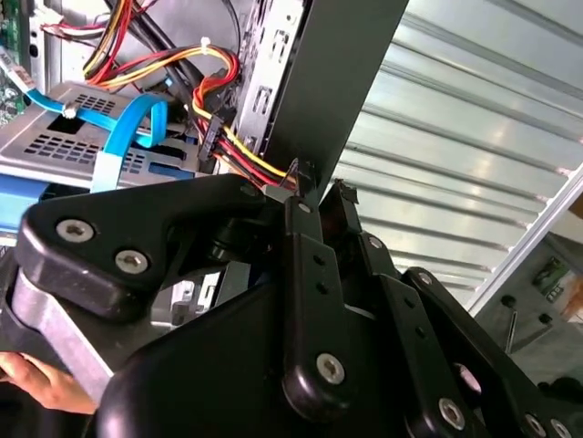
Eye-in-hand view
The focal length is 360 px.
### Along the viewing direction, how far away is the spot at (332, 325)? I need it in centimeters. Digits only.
7.4

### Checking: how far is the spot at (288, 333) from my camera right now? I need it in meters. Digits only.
0.071

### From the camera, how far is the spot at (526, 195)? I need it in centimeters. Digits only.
44.7

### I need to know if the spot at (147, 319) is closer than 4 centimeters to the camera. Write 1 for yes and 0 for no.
0

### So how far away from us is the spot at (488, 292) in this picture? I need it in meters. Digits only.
0.546

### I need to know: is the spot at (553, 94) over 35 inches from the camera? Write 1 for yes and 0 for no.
0

